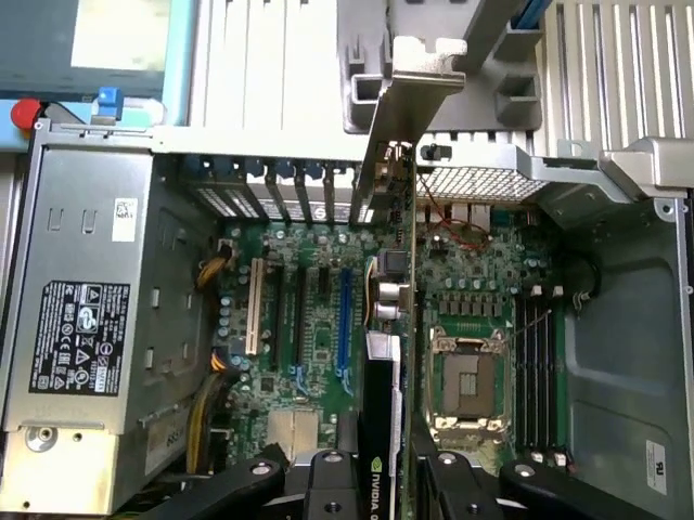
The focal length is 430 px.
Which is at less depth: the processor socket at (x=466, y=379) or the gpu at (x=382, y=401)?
The gpu.
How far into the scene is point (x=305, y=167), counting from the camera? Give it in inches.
11.3 in.
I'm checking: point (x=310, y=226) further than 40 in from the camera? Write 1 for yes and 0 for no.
0
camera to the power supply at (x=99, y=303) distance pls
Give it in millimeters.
245 mm.
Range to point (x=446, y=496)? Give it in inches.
3.2 in.
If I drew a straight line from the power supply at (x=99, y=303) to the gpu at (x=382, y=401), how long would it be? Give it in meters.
0.199 m.
